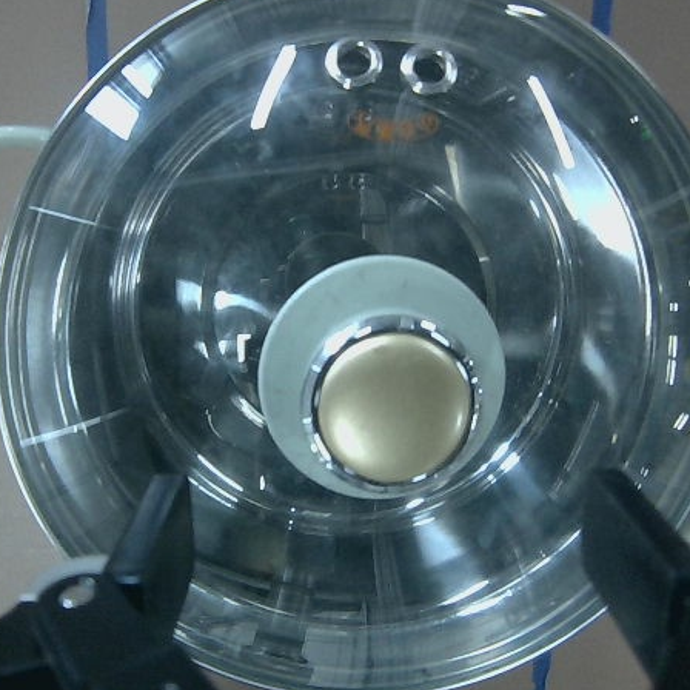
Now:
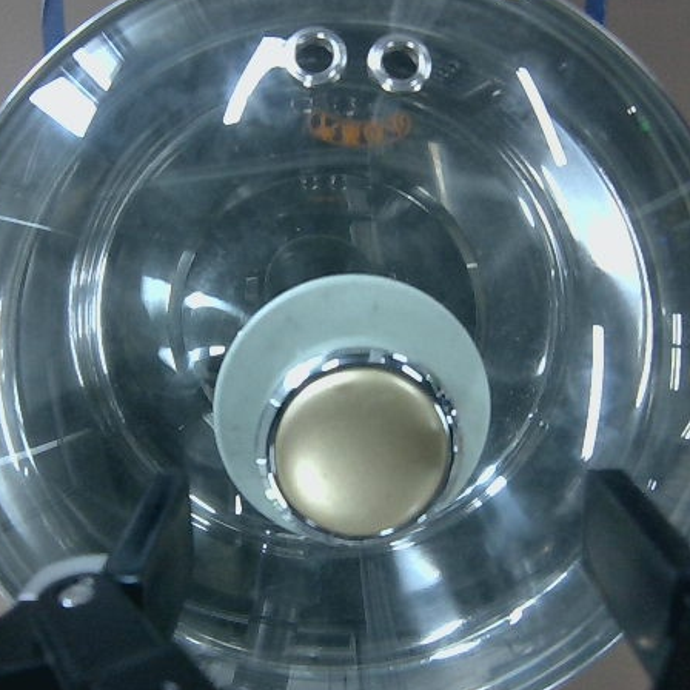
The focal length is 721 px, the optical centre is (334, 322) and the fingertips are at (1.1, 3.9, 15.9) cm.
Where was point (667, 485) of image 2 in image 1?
[657, 473]
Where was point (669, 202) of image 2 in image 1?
[669, 204]
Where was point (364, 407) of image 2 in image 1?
[397, 367]
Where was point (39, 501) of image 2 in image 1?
[89, 467]
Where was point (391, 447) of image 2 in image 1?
[421, 403]
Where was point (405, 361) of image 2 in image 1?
[433, 328]
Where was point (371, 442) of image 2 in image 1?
[402, 399]
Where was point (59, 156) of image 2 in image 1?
[111, 159]
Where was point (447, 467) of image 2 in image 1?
[469, 422]
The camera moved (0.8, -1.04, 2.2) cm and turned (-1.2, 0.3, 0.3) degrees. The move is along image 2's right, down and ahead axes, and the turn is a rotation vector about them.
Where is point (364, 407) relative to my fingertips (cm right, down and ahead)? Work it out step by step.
In image 1: (397, 367)
Lens distortion: small
Without the rotation = (397, 367) rotated by (1.2, -0.3, -0.3) degrees = (393, 352)
Parallax in y = 352 − 407 = -55 px
Pixels from centre = 352 − 322 = 30 px
Depth = (focal length × move down − pixels from centre × move ahead) ÷ parallax = (721 × (-1.04) − 30 × 2.2) ÷ (-55) = (-749.84 − 66) ÷ (-55) = -815.84 ÷ (-55) = 14.8 cm
Right of the camera = (x − centre x) × depth ÷ focal length = (364 − 334) × 14.8 ÷ 721 = 0.6 cm
Down from the camera = (y − centre y) × depth ÷ focal length = (407 − 322) × 14.8 ÷ 721 = 1.7 cm
From the fingertips = (right, down, depth) − fingertips = (0.6, 1.7, 14.8) − (1.1, 3.9, 15.9) = (-0.5, -2.2, -1.1) cm
Between the fingers? no
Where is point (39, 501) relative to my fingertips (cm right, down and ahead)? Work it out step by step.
In image 1: (89, 467)
Lens distortion: small
Without the rotation = (89, 467) rotated by (1.2, -0.3, -0.3) degrees = (86, 453)
Parallax in y = 453 − 501 = -48 px
Pixels from centre = 453 − 322 = 131 px
Depth = (focal length × move down − pixels from centre × move ahead) ÷ parallax = (721 × (-1.04) − 131 × 2.2) ÷ (-48) = (-749.84 − 288.2) ÷ (-48) = -1038.04 ÷ (-48) = 21.6 cm
Right of the camera = (x − centre x) × depth ÷ focal length = (39 − 334) × 21.6 ÷ 721 = -8.8 cm
Down from the camera = (y − centre y) × depth ÷ focal length = (501 − 322) × 21.6 ÷ 721 = 5.4 cm
From the fingertips = (right, down, depth) − fingertips = (-8.8, 5.4, 21.6) − (1.1, 3.9, 15.9) = (-9.9, 1.5, 5.7) cm
Between the fingers? no
